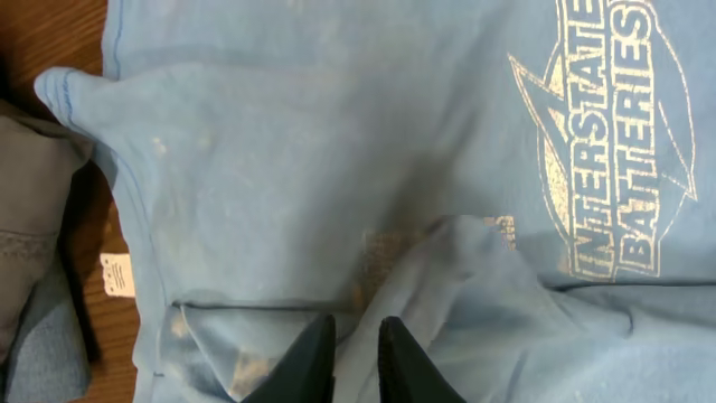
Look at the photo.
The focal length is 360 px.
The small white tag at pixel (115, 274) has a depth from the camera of 21.8 cm.
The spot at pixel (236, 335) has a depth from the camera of 20.2 cm.
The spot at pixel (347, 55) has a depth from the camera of 16.9 cm.
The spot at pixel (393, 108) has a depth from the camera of 16.7 cm.
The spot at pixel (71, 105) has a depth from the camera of 18.6 cm.
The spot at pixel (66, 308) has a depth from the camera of 21.0 cm.
